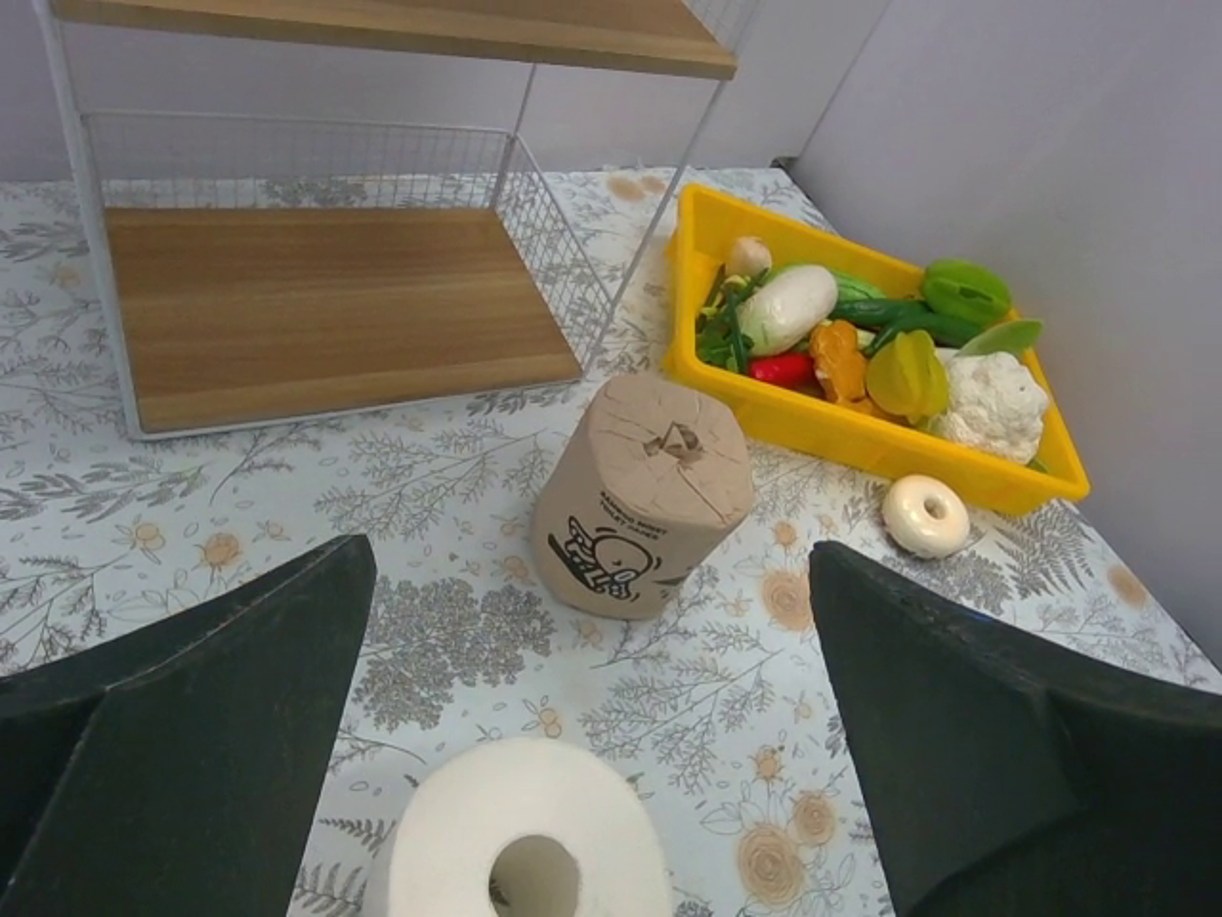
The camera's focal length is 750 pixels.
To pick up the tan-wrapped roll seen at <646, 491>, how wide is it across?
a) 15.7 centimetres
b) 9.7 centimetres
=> b
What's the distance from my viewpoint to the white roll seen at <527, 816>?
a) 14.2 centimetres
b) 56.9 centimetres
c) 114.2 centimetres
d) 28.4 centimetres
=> d
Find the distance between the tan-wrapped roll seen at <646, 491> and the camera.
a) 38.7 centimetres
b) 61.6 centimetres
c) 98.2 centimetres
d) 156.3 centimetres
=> a
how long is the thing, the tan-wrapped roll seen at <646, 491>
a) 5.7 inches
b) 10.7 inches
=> a
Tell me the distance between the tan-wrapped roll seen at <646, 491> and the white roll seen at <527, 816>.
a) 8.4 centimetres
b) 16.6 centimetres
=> b
